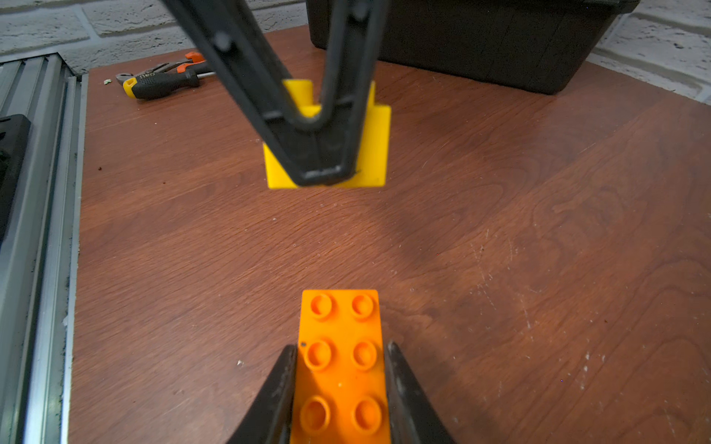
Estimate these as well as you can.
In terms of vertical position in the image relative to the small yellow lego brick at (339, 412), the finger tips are further up.
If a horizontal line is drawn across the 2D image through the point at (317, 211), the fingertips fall below it.
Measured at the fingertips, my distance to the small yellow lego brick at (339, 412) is 0.02 m.
